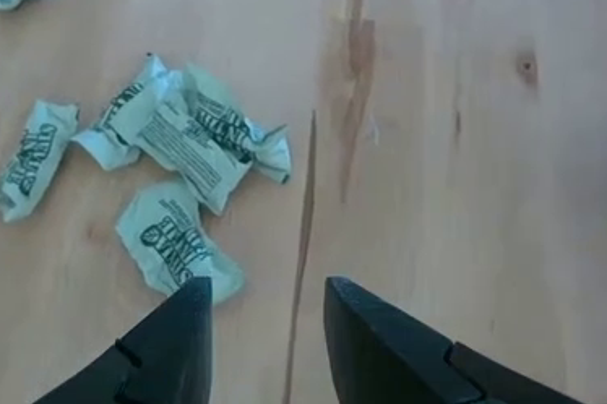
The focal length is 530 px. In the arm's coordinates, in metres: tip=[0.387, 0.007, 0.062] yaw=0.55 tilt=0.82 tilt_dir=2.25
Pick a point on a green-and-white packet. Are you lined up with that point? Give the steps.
Green-and-white packet: pixel (176, 253)
Where the gripper would land, going straight down: (288, 367)
Offset right in the picture ≈ -0.038 m
Offset up in the picture ≈ 0.038 m
Picture right, in the arm's axes = (cos(yaw), sin(yaw)) = (cos(0.55), sin(0.55)) = (0.853, 0.523)
Picture up, in the arm's axes = (-sin(yaw), cos(yaw)) = (-0.523, 0.853)
Move = offset right · picture right + offset up · picture up = -0.038 · (0.853, 0.523) + 0.038 · (-0.523, 0.853) = (-0.052, 0.013) m
Target = tip + move = (0.387, 0.007) + (-0.052, 0.013) = (0.335, 0.020) m
Distance to move = √((-0.052)² + 0.013²) = 0.054 m
Lined up (within 0.02 m)? 0.054 ≥ 0.02, so no
